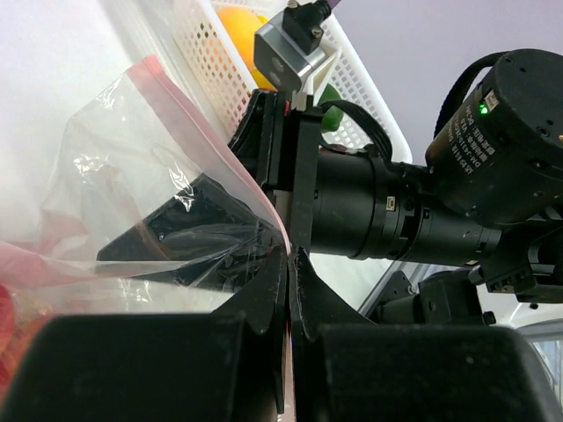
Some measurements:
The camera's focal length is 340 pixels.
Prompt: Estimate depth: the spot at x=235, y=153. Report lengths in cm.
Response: Its depth is about 17.3 centimeters.

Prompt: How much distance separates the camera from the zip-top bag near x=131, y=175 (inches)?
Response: 12.5 inches or so.

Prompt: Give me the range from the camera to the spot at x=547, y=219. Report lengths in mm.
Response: I'd say 166 millimeters.

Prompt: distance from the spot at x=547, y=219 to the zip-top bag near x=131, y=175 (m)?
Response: Roughly 0.313 meters in a straight line.

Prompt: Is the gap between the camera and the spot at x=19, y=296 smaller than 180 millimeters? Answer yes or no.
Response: no

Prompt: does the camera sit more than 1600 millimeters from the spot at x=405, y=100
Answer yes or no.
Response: no

